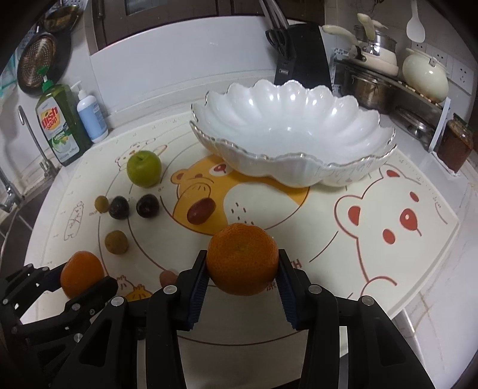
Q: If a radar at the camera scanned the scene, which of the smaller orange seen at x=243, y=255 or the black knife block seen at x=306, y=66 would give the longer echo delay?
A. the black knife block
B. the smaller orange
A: A. the black knife block
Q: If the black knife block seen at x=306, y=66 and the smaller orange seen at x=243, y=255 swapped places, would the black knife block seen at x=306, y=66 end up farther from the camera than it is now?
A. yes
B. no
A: B. no
